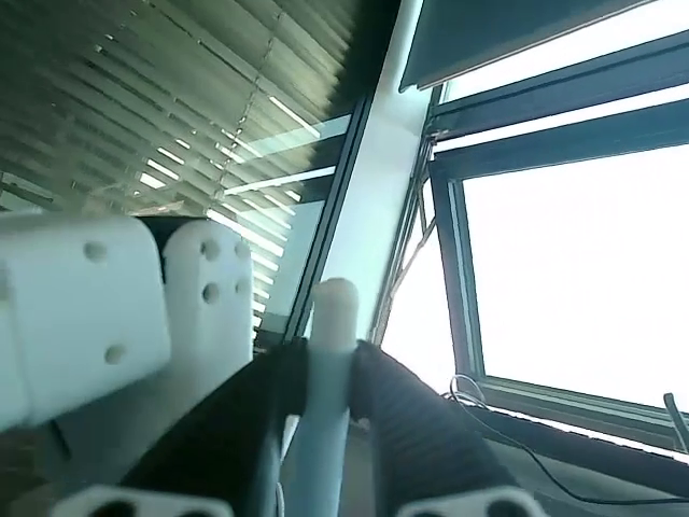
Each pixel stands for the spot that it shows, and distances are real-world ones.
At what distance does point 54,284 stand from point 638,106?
82.1 centimetres

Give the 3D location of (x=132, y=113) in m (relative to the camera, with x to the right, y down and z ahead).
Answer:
(-0.298, -0.193, 0.647)

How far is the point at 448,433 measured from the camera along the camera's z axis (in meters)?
0.094

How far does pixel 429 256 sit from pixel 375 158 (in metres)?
0.262

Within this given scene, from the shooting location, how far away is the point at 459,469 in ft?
0.278

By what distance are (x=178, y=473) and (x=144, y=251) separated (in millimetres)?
47

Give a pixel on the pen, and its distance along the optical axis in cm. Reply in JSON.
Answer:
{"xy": [328, 322], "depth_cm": 12.4}

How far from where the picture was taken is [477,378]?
1.062 m

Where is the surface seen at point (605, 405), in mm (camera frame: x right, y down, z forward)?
(423, 250, 832)

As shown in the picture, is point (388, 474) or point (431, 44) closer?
point (388, 474)

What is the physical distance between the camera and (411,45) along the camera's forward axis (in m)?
0.933

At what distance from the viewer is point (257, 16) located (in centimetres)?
75.5

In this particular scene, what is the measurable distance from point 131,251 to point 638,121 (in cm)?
80.3

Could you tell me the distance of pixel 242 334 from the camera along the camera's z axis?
129mm

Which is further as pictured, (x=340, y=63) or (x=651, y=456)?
(x=340, y=63)

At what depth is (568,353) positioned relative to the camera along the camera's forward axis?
897 millimetres

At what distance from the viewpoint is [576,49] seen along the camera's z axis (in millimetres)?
778

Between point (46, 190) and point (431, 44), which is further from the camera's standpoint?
point (431, 44)
